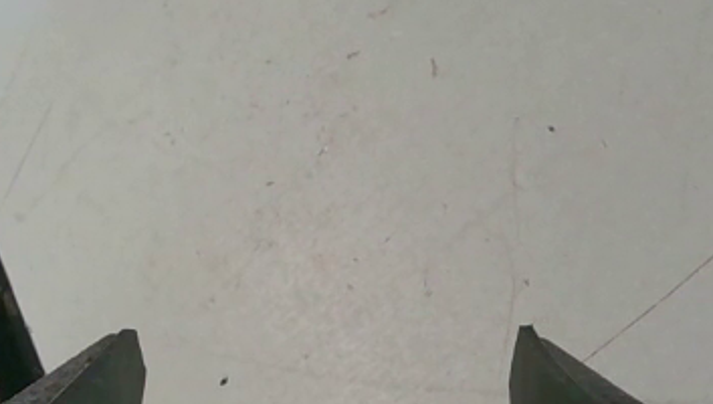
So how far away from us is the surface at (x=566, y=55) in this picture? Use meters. Approximately 0.306 m.
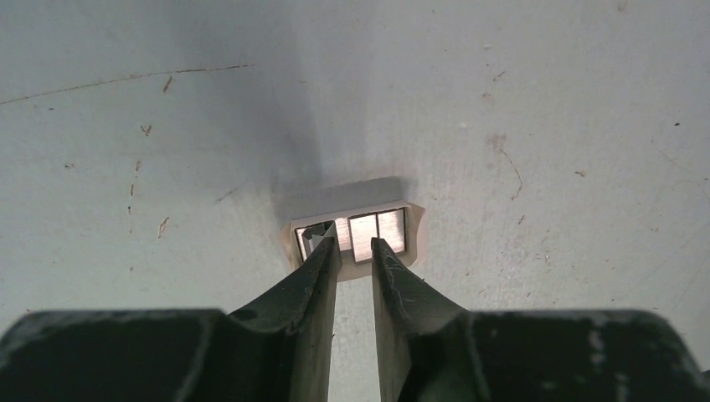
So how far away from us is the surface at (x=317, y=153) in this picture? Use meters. Approximately 0.151 m.
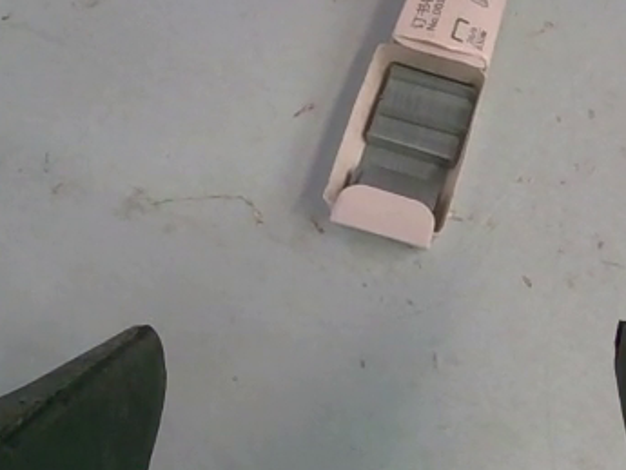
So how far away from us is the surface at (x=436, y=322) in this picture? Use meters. Approximately 0.218 m.
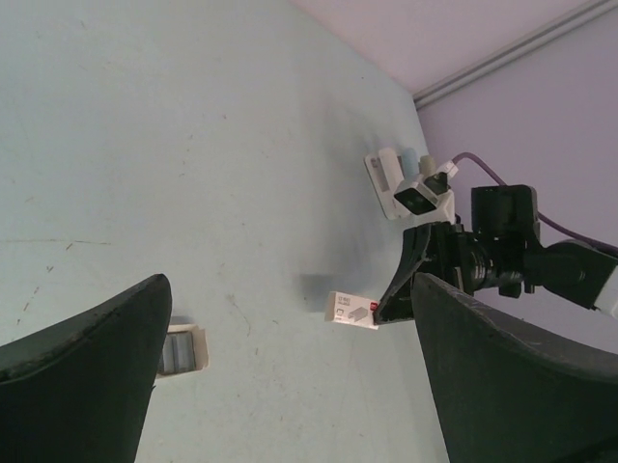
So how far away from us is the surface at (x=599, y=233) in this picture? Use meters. Approximately 0.745 m.
